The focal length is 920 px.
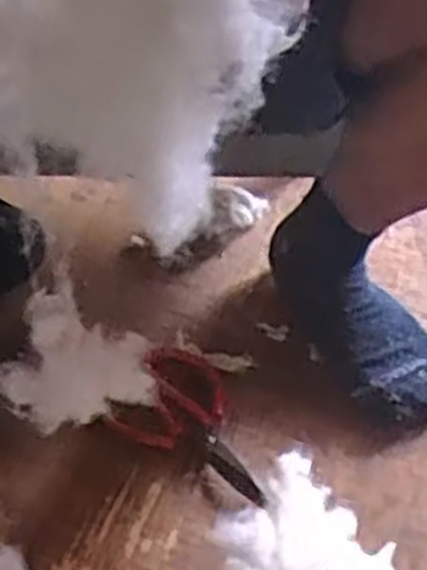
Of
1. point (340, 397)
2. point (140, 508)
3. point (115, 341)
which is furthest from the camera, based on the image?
point (340, 397)

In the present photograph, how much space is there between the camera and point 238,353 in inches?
32.90

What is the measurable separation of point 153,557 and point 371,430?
0.698 feet

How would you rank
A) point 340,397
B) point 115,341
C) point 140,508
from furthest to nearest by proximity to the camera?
point 340,397, point 140,508, point 115,341

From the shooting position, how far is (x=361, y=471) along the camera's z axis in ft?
2.445

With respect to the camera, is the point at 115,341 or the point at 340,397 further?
the point at 340,397

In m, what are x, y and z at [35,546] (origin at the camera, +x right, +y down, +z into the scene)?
(-0.132, 0.194, 0.679)

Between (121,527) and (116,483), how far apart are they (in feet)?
0.127

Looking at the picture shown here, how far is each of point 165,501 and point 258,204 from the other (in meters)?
0.379

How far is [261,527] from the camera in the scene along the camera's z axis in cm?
61.6

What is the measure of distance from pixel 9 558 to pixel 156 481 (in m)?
0.134

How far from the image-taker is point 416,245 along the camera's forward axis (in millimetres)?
976

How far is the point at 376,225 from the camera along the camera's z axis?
0.789 m

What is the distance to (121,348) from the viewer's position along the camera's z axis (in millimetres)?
566

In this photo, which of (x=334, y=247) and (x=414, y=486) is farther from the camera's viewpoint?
(x=334, y=247)

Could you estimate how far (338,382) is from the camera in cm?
80.6

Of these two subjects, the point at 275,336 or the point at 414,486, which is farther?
the point at 275,336

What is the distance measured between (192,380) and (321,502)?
186 mm

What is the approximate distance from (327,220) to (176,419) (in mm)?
229

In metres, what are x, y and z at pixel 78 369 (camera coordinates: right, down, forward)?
(-0.081, 0.051, 0.548)

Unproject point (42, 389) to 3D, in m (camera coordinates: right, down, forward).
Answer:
(-0.102, 0.063, 0.544)

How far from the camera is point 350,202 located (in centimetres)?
77.4

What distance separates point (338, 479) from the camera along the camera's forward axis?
739 mm
